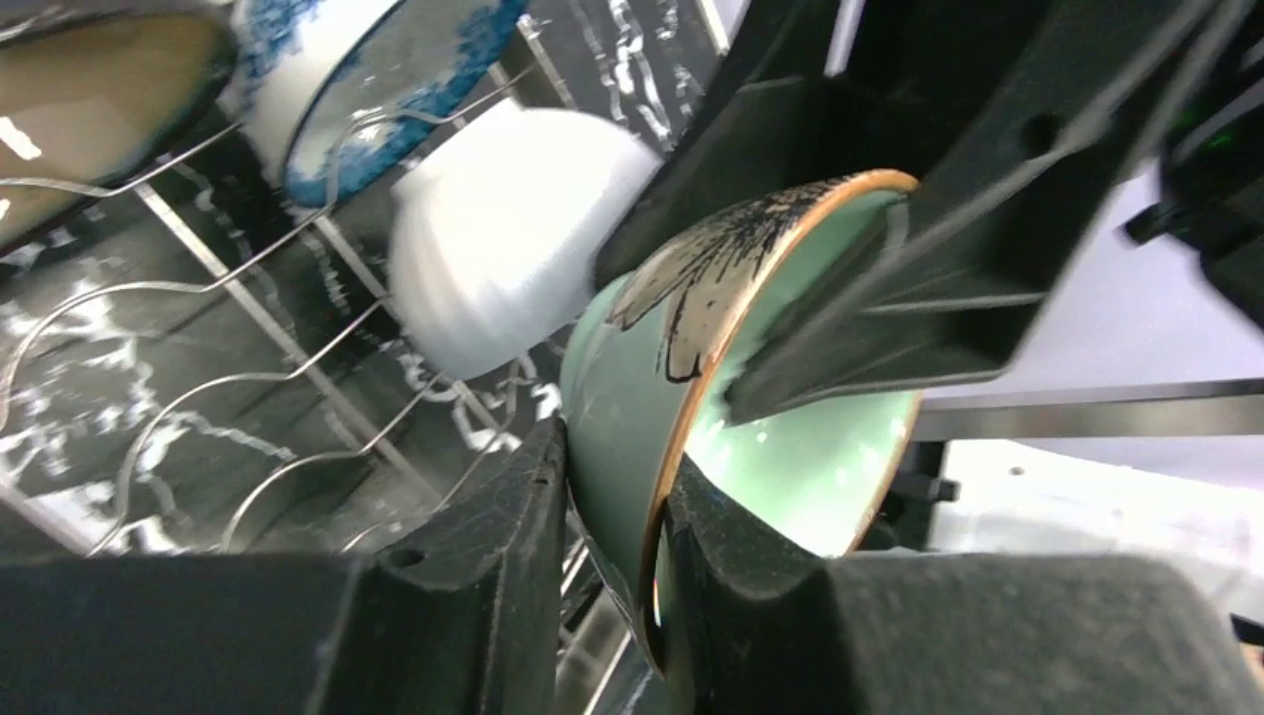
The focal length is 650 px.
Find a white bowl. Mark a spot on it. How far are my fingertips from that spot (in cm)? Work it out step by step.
Where the fingertips would meet: pixel (610, 440), depth ≈ 14.9 cm
White bowl: pixel (514, 200), depth ≈ 20.4 cm
Ahead = object depth − fingertip depth = 20.4 − 14.9 = 5.5 cm
Right of the fingertips ≈ -3.1 cm
Down from the fingertips ≈ -6.9 cm
Total distance = √(ahead² + right² + down²) = √(5.5² + (-3.1)² + (-6.9)²) = 9.4 cm
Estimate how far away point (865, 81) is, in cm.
17.3
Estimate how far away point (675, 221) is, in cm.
16.9
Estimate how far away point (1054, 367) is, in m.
0.600
